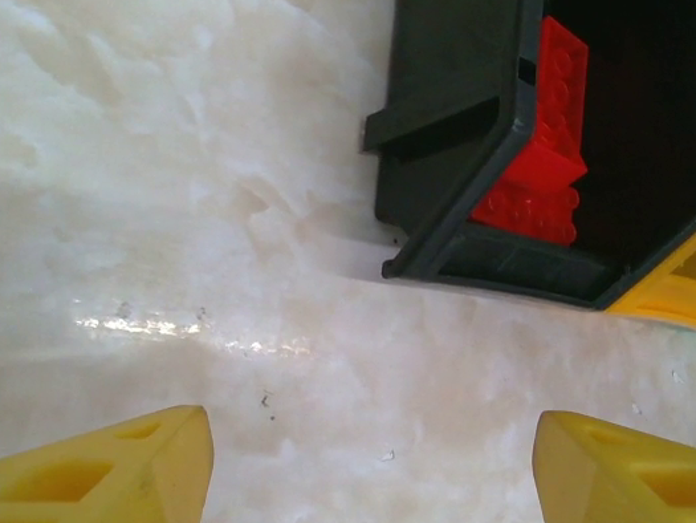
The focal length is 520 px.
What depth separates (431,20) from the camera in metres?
0.19

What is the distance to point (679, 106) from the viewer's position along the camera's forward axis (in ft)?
0.68

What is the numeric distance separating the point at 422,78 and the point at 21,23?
12.8 cm

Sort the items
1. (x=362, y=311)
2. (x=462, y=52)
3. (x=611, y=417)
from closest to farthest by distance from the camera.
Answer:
(x=462, y=52) → (x=362, y=311) → (x=611, y=417)

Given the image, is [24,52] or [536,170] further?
[536,170]

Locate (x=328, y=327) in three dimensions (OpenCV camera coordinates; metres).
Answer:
(-0.007, 0.024, 0.192)

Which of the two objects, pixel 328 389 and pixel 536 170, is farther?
pixel 536 170

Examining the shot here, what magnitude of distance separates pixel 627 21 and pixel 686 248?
109 mm

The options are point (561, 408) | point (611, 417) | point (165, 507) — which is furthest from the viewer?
point (611, 417)

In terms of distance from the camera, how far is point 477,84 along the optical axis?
0.15 metres

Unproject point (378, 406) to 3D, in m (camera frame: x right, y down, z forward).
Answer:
(0.012, 0.056, 0.202)

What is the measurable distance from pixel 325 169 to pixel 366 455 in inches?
4.28

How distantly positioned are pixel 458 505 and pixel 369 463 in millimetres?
52

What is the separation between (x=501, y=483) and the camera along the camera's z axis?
0.23 metres

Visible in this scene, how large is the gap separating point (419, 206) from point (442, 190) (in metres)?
0.01

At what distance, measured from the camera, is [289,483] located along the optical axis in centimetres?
18.1

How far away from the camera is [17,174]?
143 mm

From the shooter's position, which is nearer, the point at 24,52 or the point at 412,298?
the point at 24,52

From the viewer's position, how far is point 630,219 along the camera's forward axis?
0.719 ft

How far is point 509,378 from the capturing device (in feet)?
0.80

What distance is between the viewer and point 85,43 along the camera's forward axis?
15.4cm

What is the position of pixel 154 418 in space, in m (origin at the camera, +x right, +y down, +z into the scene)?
(-0.032, 0.026, 0.087)

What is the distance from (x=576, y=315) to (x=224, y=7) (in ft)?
0.73
